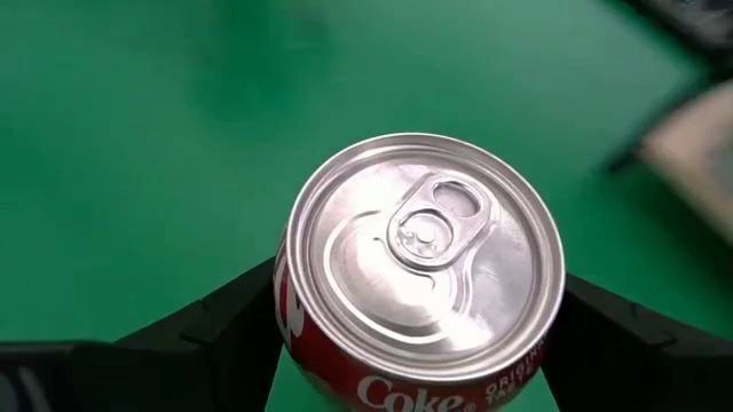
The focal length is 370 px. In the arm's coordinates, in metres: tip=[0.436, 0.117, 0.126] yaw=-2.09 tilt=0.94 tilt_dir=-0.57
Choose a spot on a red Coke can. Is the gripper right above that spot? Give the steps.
Red Coke can: at (424, 245)
Spot straight below the gripper: (407, 272)
Offset right in the picture: about -0.001 m
Offset up in the picture: about -0.008 m (measured in the arm's xy plane; from this camera angle, the point appears above the landing spot)
Picture right, in the arm's axes = (cos(yaw), sin(yaw)) = (cos(-2.09), sin(-2.09)) = (-0.496, -0.868)
Picture up, in the arm's axes = (-sin(yaw), cos(yaw)) = (0.868, -0.496)
Move = offset right * picture right + offset up * picture up = -0.001 * (-0.496, -0.868) + (-0.008) * (0.868, -0.496) = (-0.006, 0.005) m
Target = tip + move = (0.436, 0.117) + (-0.006, 0.005) = (0.430, 0.122) m
Distance to move = sqrt((-0.006)^2 + 0.005^2) = 0.008 m
Lined up (within 0.02 m)? 0.008 < 0.02, so yes
